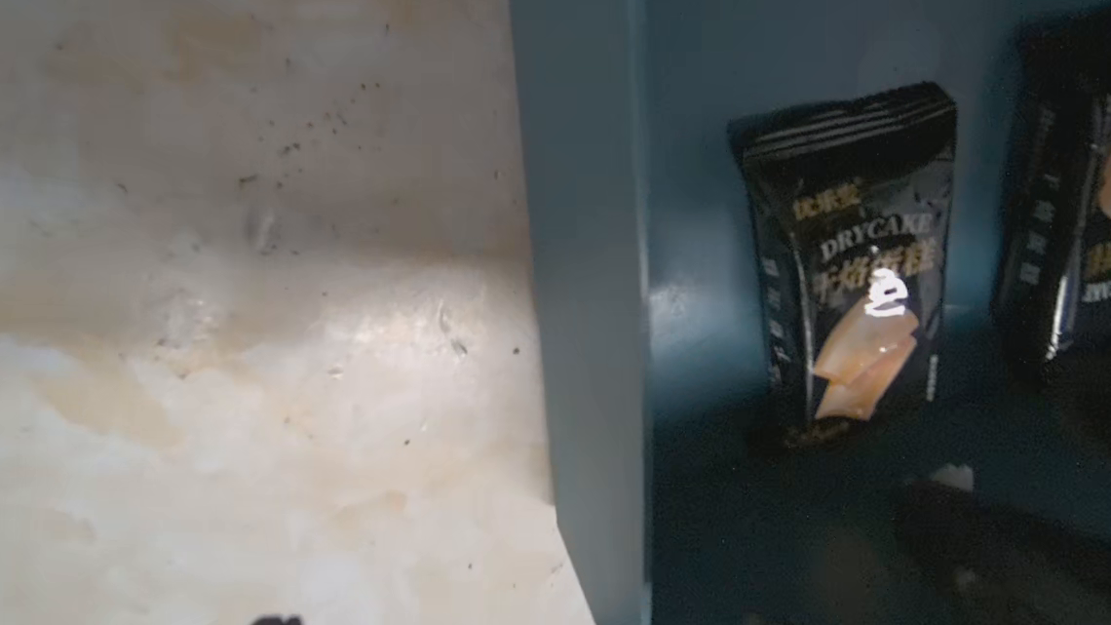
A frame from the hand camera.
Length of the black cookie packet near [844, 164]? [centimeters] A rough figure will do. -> That's around 8 cm.
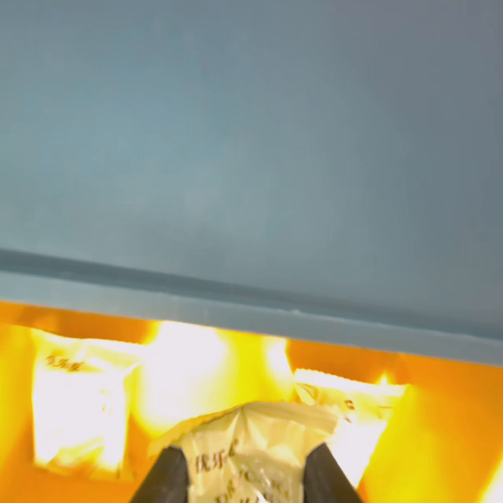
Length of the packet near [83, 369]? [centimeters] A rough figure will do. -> That's around 6 cm.
